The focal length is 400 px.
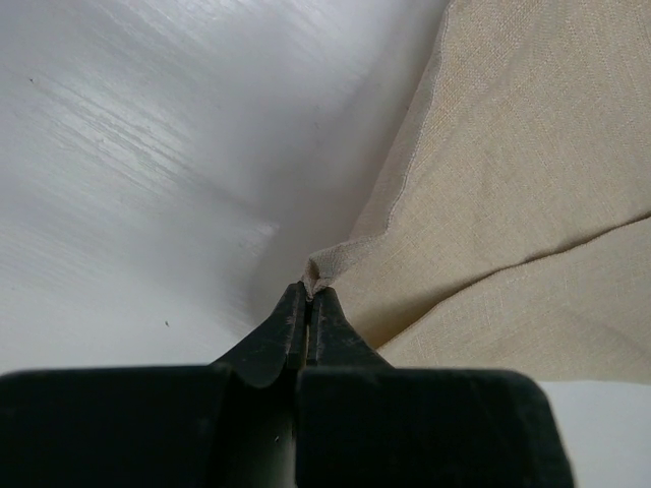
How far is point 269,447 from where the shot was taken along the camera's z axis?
59mm

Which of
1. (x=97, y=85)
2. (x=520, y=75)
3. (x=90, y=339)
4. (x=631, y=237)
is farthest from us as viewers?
(x=631, y=237)

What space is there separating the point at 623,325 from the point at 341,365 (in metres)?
0.246

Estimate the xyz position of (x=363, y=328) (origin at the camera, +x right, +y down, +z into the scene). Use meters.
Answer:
(0.018, 0.041, 0.208)

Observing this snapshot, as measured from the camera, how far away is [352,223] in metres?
0.181

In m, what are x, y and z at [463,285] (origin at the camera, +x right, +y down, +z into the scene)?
(0.071, 0.019, 0.208)

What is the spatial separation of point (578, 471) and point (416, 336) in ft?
0.756

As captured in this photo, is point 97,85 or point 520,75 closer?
point 97,85

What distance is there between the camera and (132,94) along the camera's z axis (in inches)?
5.60

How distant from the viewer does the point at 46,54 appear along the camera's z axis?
132 mm

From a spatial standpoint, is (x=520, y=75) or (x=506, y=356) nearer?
(x=520, y=75)

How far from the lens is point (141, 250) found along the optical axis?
0.170 meters

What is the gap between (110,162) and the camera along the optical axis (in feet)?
0.497

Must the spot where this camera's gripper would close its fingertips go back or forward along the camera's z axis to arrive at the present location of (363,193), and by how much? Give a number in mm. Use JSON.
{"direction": "forward", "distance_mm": 27}

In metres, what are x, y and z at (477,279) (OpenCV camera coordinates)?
(0.078, 0.015, 0.208)

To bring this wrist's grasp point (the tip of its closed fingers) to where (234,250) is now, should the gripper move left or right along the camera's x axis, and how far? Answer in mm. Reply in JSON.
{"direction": "left", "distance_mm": 36}

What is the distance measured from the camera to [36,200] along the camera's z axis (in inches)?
6.01

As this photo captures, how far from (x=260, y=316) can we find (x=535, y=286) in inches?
5.86

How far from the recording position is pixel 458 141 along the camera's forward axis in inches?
6.80

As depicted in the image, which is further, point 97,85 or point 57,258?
point 57,258

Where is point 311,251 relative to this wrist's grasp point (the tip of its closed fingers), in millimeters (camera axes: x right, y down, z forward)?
(-2, -15, 35)

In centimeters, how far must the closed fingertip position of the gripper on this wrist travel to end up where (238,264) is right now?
4.8

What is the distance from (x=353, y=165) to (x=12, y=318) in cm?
16.3

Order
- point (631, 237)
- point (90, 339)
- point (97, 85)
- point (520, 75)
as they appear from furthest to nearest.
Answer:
point (631, 237) → point (90, 339) → point (520, 75) → point (97, 85)

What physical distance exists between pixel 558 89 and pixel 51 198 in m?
0.214

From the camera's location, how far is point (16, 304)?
0.170 metres

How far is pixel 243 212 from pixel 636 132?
18.5 centimetres
